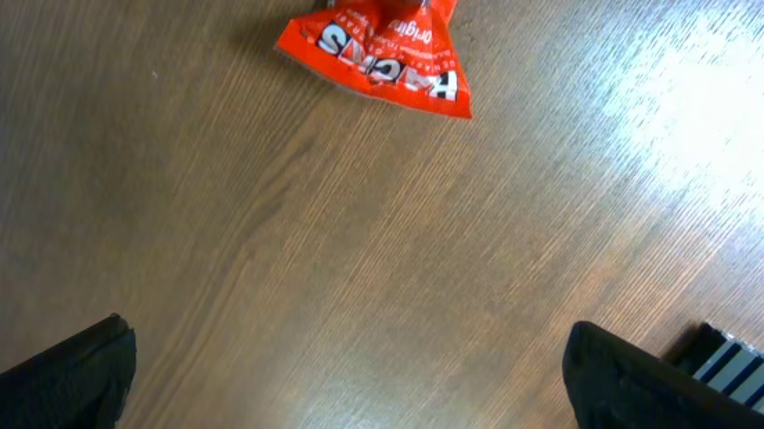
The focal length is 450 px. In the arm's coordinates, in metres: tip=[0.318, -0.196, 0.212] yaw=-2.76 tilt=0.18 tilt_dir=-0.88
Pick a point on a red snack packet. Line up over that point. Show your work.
Red snack packet: pixel (374, 42)
Spot straight below the gripper: (367, 148)
Error right in the picture ≈ 0.003 m
Error up in the picture ≈ 0.068 m
Picture right, in the arm's axes = (cos(yaw), sin(yaw)) = (cos(-2.76), sin(-2.76)) = (-0.928, -0.372)
Picture up, in the arm's axes = (-sin(yaw), cos(yaw)) = (0.372, -0.928)
Move = error right * picture right + error up * picture up = 0.003 * (-0.928, -0.372) + 0.068 * (0.372, -0.928) = (0.023, -0.064) m
New position = tip + move = (0.318, -0.196) + (0.023, -0.064) = (0.341, -0.260) m
Length of the move = sqrt(0.023^2 + (-0.064)^2) = 0.068 m
Lined up to begin with (within 0.02 m)? 0.068 >= 0.02, so no
